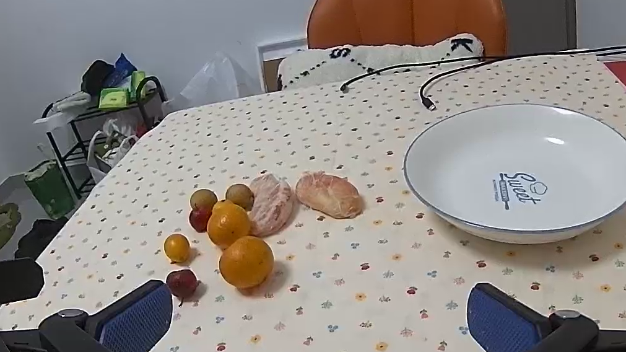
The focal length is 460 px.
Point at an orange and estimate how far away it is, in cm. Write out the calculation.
Pixel: (247, 261)
Endpoints: (227, 282), (266, 243)
Size in the image = √((266 − 227)² + (282 − 243)²) = 55 px
Real size ≈ 4.2 cm
Depth = focal length × real size / size in the image = 460 × 4.2 / 55 = 35.1 cm
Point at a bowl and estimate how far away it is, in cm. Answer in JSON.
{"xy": [512, 171], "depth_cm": 39.9}
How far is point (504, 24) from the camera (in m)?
0.838
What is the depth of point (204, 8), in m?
1.857
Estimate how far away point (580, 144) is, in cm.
38.3
